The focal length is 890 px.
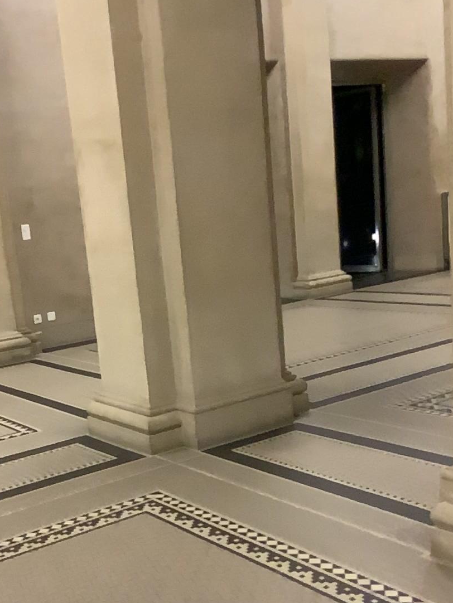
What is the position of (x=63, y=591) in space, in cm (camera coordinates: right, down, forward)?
(-59, 106, 314)

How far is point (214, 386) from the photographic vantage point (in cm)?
496

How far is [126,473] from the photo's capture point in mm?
4451

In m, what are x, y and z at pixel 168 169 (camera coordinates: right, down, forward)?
(-0.31, -0.69, 4.69)

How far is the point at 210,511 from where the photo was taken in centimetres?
385

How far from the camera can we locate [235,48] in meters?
4.90

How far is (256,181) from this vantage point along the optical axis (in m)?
5.02

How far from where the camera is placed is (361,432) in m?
4.83

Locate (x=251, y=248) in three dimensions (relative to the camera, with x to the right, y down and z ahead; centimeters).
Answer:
(14, -29, 502)

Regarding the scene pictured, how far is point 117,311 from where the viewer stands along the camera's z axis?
16.3 ft

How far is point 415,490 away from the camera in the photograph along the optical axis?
154 inches

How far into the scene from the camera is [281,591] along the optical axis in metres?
3.04
